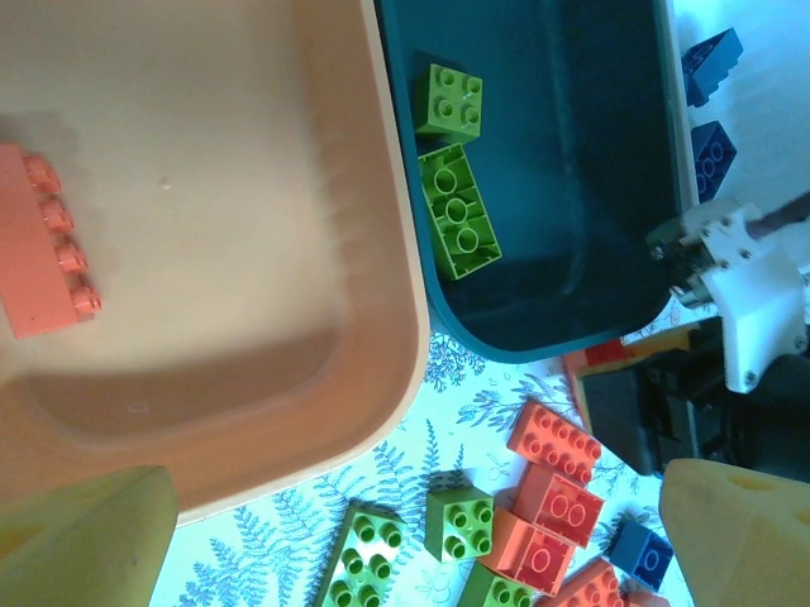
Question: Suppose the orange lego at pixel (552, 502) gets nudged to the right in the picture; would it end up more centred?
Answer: no

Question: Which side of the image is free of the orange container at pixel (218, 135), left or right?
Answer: right

